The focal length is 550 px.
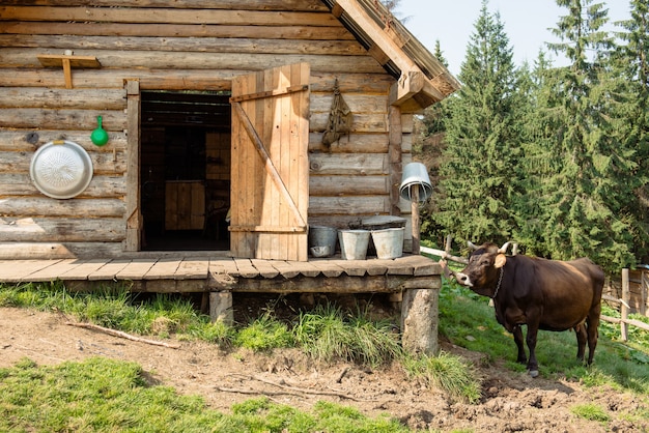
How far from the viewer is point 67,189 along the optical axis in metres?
7.04

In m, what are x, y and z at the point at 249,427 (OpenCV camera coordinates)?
(-0.59, 1.67, 4.34)

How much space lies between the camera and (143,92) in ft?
38.5

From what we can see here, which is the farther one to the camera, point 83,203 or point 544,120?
point 544,120

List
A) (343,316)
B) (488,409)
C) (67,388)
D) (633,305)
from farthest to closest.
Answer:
(633,305), (343,316), (488,409), (67,388)

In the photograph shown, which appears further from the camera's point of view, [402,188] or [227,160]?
[227,160]

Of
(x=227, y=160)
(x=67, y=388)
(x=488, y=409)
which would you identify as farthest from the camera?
(x=227, y=160)

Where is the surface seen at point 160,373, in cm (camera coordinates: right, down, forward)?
(-149, 142, 497)

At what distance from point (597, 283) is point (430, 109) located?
2519 cm

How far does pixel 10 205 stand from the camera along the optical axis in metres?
7.11

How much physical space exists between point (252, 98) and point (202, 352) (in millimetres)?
3239

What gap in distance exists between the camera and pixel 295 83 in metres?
6.61

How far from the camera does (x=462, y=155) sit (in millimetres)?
28828

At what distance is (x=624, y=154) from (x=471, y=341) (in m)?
20.1

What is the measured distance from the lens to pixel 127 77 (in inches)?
286

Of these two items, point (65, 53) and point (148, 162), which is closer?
point (65, 53)

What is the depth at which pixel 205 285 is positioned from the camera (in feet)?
19.5

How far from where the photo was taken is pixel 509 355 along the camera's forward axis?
292 inches

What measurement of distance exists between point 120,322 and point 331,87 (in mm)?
4087

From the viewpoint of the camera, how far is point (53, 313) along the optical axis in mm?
5609

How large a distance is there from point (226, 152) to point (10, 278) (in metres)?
7.80

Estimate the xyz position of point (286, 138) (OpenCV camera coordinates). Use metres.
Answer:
(-0.46, -0.96, 6.74)

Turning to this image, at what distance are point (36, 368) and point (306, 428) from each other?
7.51 feet
